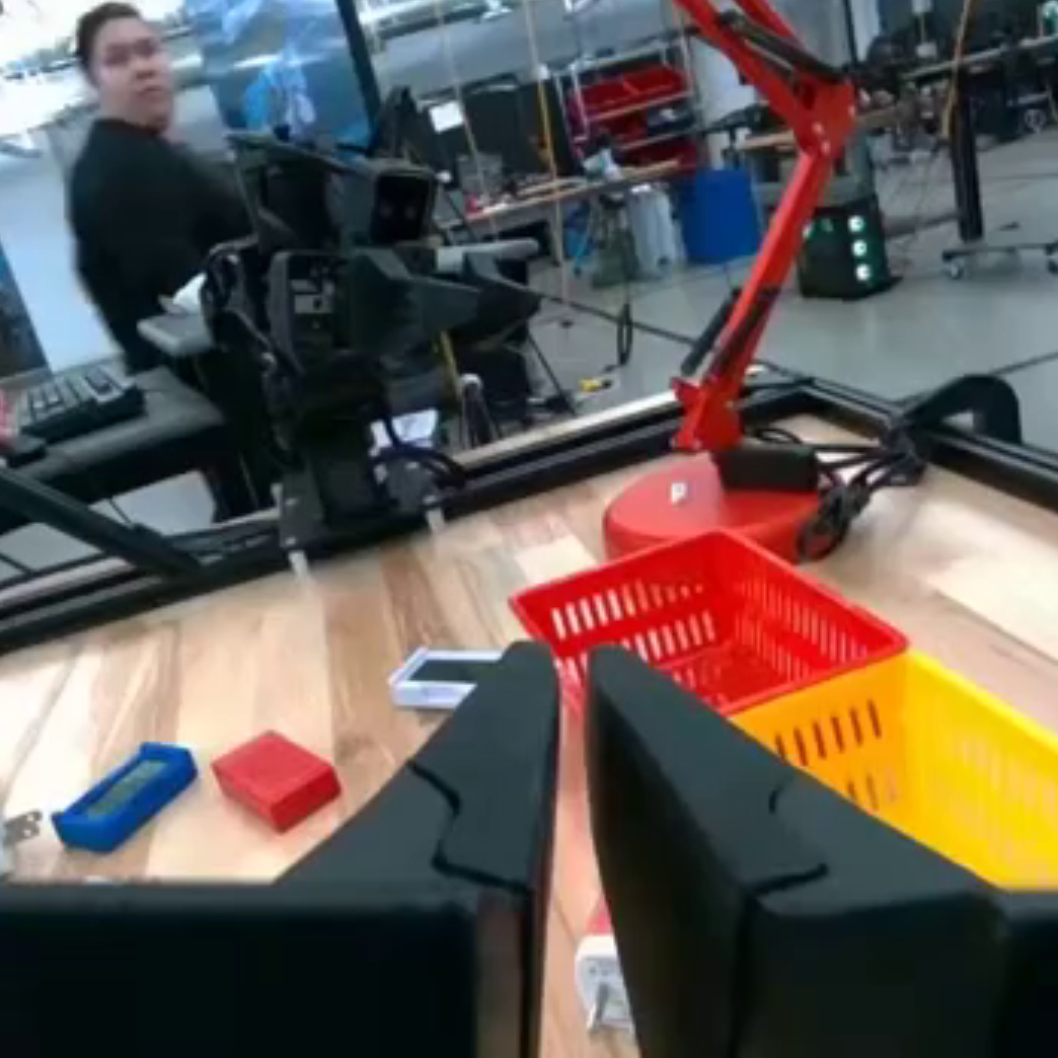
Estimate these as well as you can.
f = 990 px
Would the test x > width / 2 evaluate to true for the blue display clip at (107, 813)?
No
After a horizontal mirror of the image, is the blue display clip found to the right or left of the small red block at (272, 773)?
Right
